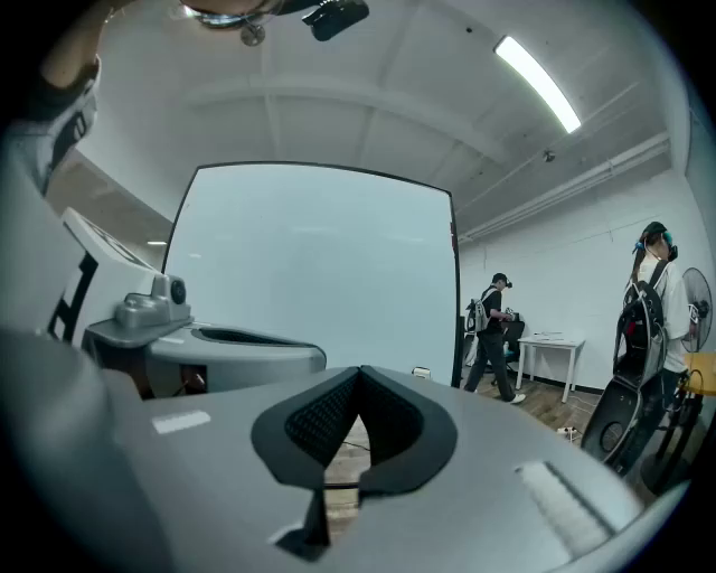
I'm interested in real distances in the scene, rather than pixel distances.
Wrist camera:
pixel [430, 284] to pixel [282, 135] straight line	138.1 inches
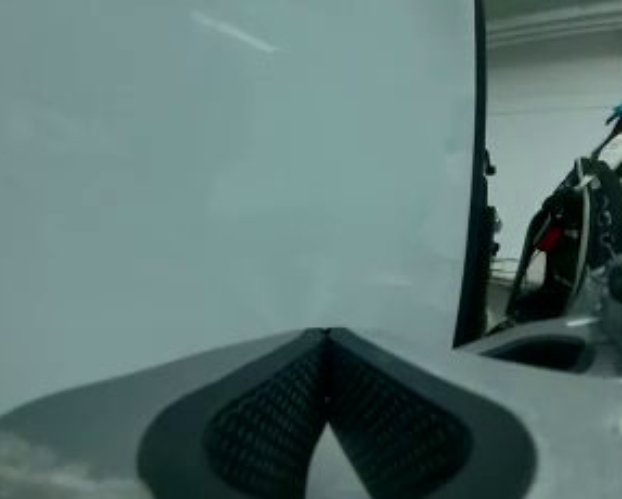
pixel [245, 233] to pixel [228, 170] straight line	1.2 inches
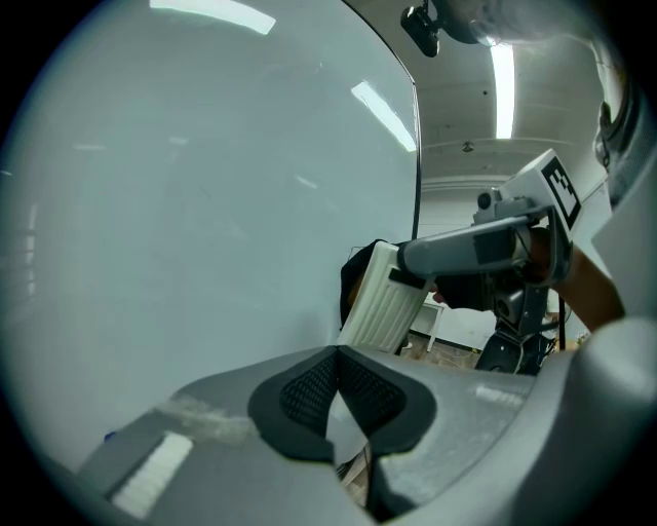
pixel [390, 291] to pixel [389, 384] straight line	2.7 inches
